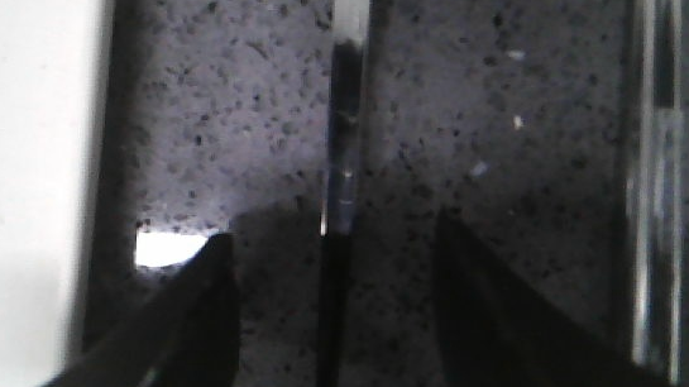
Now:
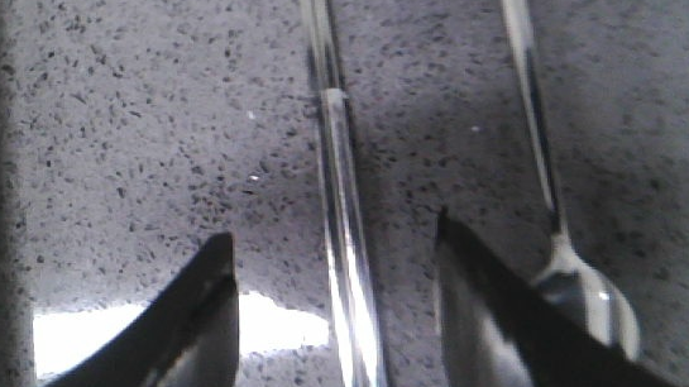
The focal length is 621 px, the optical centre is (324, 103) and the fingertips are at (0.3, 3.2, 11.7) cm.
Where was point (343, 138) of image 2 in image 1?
[674, 182]
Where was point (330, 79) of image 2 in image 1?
[665, 92]
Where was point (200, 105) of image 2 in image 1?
[442, 90]
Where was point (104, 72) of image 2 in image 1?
[303, 17]
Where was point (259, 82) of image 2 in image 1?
[540, 72]
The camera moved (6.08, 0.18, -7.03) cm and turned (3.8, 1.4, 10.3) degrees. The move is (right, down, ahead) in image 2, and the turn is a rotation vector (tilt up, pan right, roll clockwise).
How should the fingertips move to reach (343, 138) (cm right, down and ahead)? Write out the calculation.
Same point in image 1: (674, 182)
Lens distortion: small
With the camera's turn undone = (674, 182) rotated by (-3.8, -1.4, -10.3) degrees = (669, 160)
Parallax in x = 669 − 343 = 326 px
Pixels from centre = 669 − 324 = 345 px
Depth = (focal length × move right − pixels from centre × move ahead) ÷ parallax = (621 × 6.08 − 345 × (-7.03)) ÷ 326 = (3775.68 − (-2425.35)) ÷ 326 = 6201.03 ÷ 326 = 19.0 cm
Right of the camera = (x − centre x) × depth ÷ focal length = (343 − 324) × 19.0 ÷ 621 = 0.6 cm
Down from the camera = (y − centre y) × depth ÷ focal length = (138 − 103) × 19.0 ÷ 621 = 1.1 cm
Offset = (right, down, depth) − fingertips = (0.6, 1.1, 19.0) − (0.3, 3.2, 11.7) = (0.3, -2.1, 7.3) cm
Between the fingers? no
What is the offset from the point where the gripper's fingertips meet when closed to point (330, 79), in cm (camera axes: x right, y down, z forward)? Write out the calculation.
Same point in image 1: (665, 92)
Lens distortion: small
With the camera's turn undone = (665, 92) rotated by (-3.8, -1.4, -10.3) degrees = (641, 74)
Parallax in x = 641 − 330 = 311 px
Pixels from centre = 641 − 324 = 317 px
Depth = (focal length × move right − pixels from centre × move ahead) ÷ parallax = (621 × 6.08 − 317 × (-7.03)) ÷ 311 = (3775.68 − (-2228.51)) ÷ 311 = 6004.19 ÷ 311 = 19.3 cm
Right of the camera = (x − centre x) × depth ÷ focal length = (330 − 324) × 19.3 ÷ 621 = 0.2 cm
Down from the camera = (y − centre y) × depth ÷ focal length = (79 − 103) × 19.3 ÷ 621 = -0.7 cm
Offset = (right, down, depth) − fingertips = (0.2, -0.7, 19.3) − (0.3, 3.2, 11.7) = (-0.1, -3.9, 7.6) cm
Between the fingers? no
